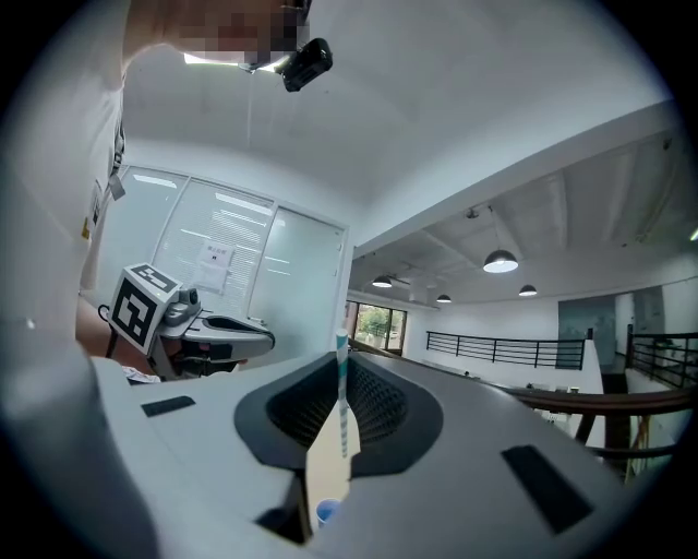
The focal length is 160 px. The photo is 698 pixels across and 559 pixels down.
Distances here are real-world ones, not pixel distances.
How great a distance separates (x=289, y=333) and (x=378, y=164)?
104.97 inches

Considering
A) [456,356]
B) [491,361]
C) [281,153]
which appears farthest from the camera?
[456,356]

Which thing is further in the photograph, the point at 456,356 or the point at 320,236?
the point at 456,356

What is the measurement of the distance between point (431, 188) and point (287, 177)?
1.69 meters

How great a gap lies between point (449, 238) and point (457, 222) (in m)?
0.77

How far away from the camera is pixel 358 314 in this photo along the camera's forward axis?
6.34 m

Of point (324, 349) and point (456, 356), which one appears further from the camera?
point (456, 356)

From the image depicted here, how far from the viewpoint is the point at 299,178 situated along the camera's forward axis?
6.336 feet

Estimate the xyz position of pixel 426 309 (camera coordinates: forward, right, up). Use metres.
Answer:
(7.204, 3.730, -1.623)

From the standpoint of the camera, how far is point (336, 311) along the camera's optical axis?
1.92 m

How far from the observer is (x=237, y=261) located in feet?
4.95

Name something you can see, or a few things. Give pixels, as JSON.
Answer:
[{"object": "straw", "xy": [343, 392]}, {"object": "cup", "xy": [324, 511]}]

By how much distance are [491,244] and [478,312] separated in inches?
123.52

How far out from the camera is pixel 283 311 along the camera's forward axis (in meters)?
1.71

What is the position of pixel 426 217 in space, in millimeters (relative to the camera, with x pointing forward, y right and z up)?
(1312, 692, 498)

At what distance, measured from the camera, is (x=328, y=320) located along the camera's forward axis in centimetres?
192.8

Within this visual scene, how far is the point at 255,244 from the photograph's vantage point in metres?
1.62

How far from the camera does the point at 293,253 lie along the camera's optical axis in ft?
6.00
